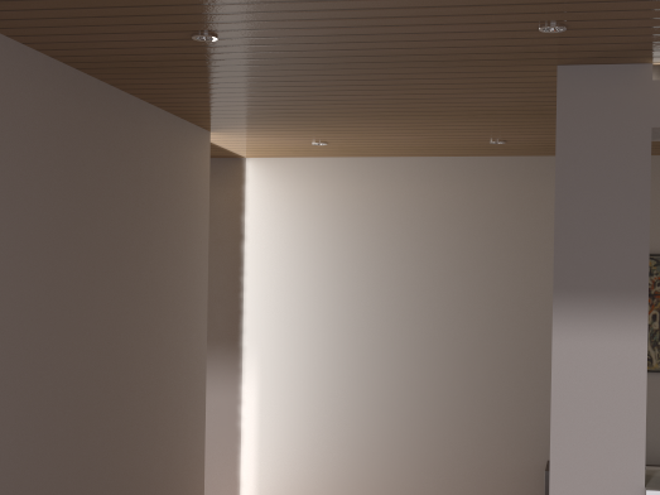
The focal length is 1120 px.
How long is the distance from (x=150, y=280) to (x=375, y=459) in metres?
2.60

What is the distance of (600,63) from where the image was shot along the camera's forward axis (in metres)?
4.77

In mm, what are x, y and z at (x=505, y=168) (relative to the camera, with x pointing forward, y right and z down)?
(7773, 1220, -546)

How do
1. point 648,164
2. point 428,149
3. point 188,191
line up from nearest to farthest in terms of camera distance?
point 648,164 → point 188,191 → point 428,149

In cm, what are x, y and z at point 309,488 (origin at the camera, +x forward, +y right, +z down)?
(796, -14, 172)

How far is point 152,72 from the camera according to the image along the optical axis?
5.21m

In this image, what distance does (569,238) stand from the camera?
15.7 ft

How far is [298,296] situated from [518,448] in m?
1.90

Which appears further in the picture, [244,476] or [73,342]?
[244,476]

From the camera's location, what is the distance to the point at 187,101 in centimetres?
594

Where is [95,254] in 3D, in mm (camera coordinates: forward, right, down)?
(5363, -1111, 36)

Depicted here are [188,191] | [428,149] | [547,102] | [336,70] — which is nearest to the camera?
[336,70]

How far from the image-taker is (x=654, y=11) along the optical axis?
3.92 metres

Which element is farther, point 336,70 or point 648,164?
point 336,70

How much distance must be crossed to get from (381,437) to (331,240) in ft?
4.75

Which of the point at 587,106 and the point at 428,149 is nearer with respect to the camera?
the point at 587,106

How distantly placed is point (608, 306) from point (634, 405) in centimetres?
44

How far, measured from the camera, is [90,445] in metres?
5.30

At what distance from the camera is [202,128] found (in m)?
6.84

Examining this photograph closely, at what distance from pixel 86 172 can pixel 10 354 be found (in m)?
1.06

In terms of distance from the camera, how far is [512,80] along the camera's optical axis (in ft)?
16.9

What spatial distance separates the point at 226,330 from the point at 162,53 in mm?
3646

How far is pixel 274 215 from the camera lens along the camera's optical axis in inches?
320
